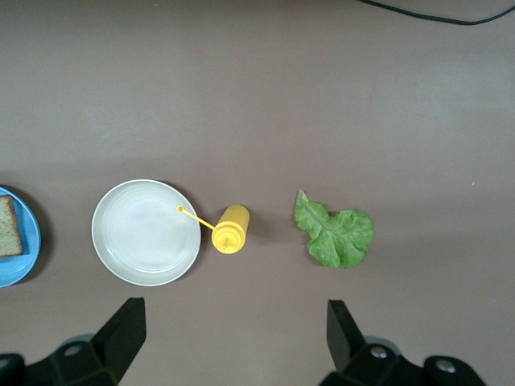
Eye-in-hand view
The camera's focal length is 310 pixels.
The yellow bottle at [229, 232] - right of the hand or not? Yes or no?
Answer:
no
In order to align with the leaf, should the arm translate left or right?
Answer:
right
